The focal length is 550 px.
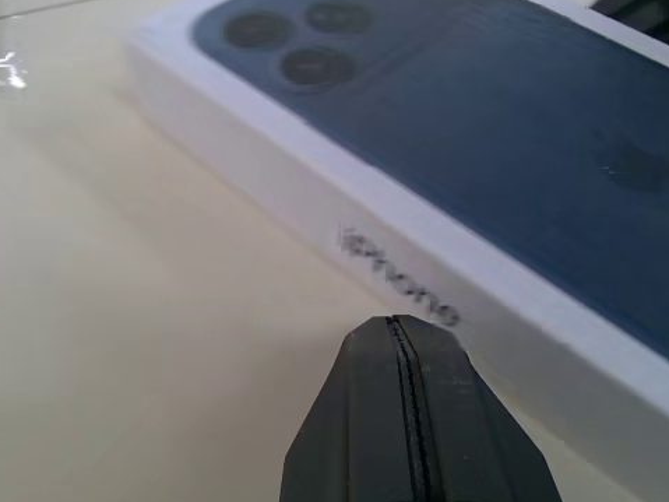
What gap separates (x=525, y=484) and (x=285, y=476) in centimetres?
2.8

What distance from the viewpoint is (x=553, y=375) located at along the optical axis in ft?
0.287

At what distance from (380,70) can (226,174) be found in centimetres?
4.1

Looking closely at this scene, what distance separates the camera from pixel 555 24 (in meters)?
0.130

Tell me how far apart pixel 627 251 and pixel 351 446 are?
0.200ft

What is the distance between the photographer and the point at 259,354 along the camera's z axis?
0.104m

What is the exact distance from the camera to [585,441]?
0.303 ft

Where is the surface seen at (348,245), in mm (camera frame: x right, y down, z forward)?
(3, -1, 106)

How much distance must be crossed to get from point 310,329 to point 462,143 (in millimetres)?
47

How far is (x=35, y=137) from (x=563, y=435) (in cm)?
13.3

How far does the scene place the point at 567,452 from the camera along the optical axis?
0.098 m

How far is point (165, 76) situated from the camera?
12.0 centimetres

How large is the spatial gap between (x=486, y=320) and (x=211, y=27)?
85 mm

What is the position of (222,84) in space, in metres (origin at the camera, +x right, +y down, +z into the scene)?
(-0.022, -0.033, 0.112)

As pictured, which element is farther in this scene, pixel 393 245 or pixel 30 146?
pixel 30 146

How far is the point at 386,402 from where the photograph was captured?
6.6 cm

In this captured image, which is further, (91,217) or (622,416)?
(91,217)

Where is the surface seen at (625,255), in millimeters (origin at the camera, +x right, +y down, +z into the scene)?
(49, 1, 91)

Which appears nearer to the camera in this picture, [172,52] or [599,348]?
[599,348]

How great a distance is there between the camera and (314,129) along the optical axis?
0.105 m

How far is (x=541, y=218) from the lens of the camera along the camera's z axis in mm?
95
